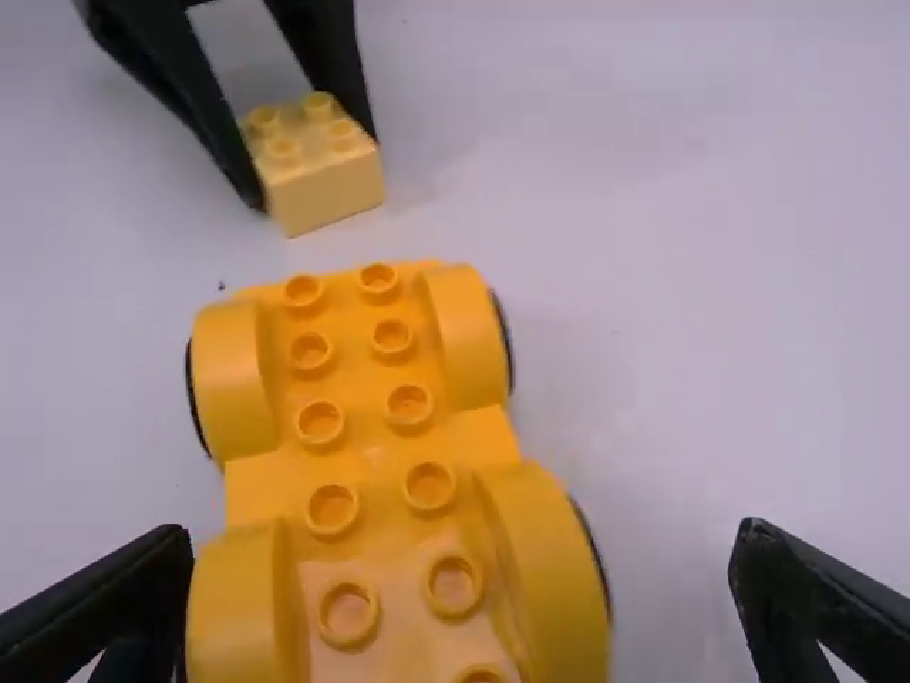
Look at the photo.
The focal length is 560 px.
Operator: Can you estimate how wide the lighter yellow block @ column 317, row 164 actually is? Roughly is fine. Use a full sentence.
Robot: The width across the lighter yellow block @ column 317, row 164 works out to 0.03 m.
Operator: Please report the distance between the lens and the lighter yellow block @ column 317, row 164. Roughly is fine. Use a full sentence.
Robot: The estimated depth of the lighter yellow block @ column 317, row 164 from the camera is 0.15 m.
